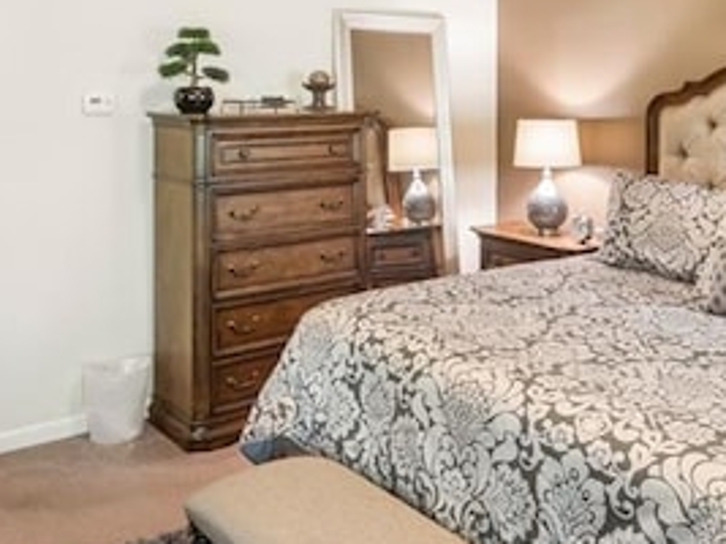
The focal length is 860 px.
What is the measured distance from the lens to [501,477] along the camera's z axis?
1982mm

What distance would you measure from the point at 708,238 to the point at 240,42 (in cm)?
222

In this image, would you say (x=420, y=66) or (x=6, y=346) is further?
(x=420, y=66)

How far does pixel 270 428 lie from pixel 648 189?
1869 millimetres

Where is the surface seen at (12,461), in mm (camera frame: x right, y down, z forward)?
(-1402, 746, 3523)

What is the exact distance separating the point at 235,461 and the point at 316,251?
954 millimetres

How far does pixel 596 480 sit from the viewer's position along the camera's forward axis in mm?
1771

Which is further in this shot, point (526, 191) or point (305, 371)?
point (526, 191)

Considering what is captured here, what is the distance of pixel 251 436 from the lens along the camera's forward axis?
9.22 feet

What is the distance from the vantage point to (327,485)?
2159 millimetres

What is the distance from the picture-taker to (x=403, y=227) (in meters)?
4.36

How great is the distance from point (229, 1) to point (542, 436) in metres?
2.75

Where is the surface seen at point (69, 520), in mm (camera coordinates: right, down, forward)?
(-1006, 843, 3037)

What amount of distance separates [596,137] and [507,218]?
79cm

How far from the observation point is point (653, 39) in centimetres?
400

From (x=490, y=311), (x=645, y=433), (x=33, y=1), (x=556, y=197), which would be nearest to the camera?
(x=645, y=433)

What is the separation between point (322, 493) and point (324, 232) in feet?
6.18

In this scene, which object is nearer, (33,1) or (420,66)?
(33,1)

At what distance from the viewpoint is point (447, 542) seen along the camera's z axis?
190cm

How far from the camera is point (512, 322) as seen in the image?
8.43 ft

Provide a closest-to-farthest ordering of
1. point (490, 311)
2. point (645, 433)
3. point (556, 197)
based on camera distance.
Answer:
point (645, 433) → point (490, 311) → point (556, 197)

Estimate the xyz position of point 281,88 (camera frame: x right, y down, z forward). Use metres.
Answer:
(-0.40, -0.90, 4.11)

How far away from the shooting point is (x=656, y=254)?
11.0ft
